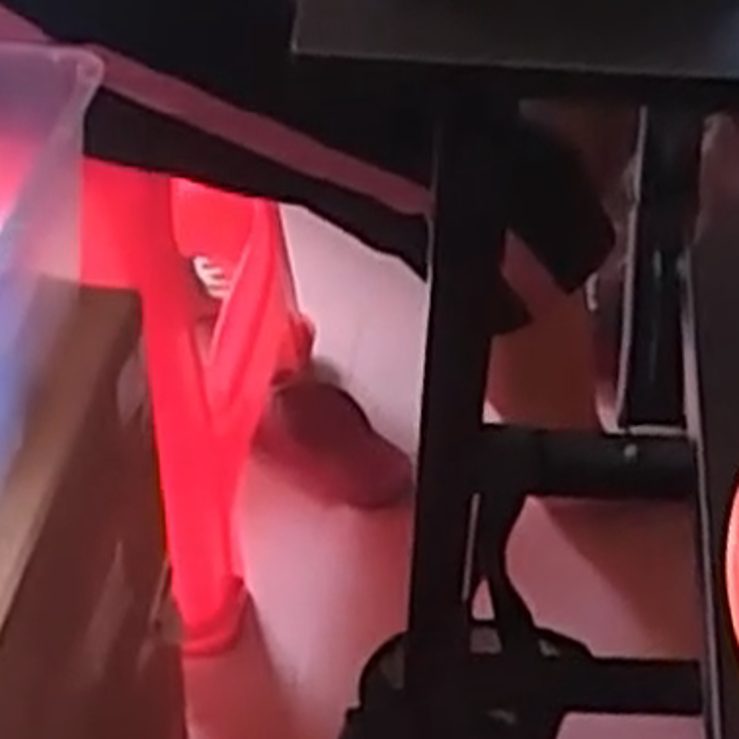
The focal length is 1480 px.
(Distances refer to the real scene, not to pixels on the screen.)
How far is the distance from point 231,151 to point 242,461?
1.435ft

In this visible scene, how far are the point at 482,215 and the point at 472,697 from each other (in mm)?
306

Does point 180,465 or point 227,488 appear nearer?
point 180,465

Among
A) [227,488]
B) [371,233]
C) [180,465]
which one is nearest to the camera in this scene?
[371,233]

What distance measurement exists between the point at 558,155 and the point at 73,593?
38.5cm

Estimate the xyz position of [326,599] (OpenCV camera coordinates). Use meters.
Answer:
(-0.039, 0.214, 1.384)

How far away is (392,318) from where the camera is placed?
1.530 metres

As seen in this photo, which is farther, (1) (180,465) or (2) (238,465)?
(2) (238,465)

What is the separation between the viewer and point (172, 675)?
1031 millimetres

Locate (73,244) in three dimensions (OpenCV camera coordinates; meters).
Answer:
(-0.166, -0.070, 0.851)

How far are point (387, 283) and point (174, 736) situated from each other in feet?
1.898

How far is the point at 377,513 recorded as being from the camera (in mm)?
1413

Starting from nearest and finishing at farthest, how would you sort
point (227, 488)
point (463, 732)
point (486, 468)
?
point (486, 468) < point (463, 732) < point (227, 488)

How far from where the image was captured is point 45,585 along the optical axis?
0.825 meters

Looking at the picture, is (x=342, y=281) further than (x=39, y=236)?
Yes

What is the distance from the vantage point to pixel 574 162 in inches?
36.03

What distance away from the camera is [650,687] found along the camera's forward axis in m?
0.897

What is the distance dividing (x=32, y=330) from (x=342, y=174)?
24.8 centimetres

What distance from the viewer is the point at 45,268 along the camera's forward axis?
33.81 inches

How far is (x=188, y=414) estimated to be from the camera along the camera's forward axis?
1.231 meters

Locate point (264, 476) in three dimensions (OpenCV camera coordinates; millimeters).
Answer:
(-100, 102, 1427)

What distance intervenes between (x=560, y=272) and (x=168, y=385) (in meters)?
0.336

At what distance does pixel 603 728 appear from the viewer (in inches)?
43.28
